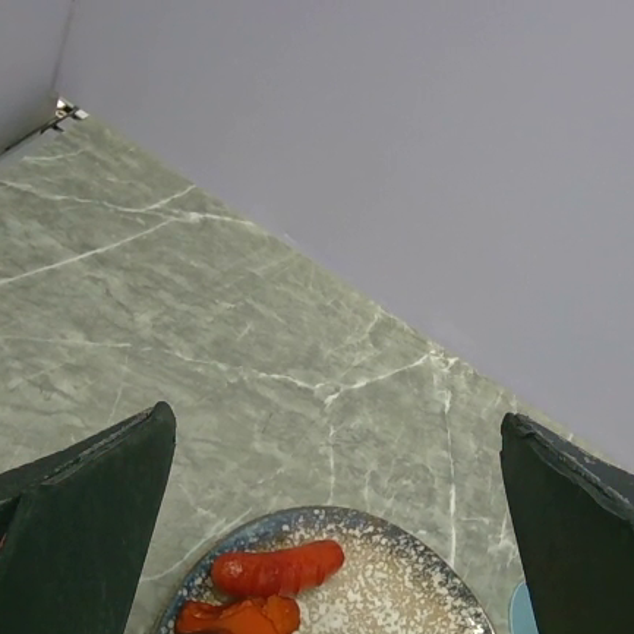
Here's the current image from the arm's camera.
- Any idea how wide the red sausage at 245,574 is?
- About 0.026 m, judging by the image.
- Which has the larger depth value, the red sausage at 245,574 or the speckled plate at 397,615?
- The speckled plate lies farther out.
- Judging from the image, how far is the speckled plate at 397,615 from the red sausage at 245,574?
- ~0.131 m
